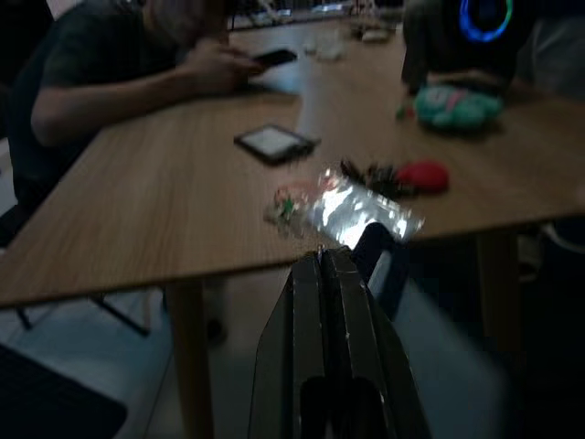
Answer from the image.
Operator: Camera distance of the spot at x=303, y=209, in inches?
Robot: 14.2 inches.
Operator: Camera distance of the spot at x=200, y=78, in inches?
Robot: 27.4 inches.
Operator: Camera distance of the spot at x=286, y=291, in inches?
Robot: 3.4 inches.
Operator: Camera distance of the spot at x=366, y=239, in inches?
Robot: 5.2 inches.
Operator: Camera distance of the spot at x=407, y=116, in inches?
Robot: 20.7 inches.
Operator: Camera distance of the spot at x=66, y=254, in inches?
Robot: 13.9 inches.
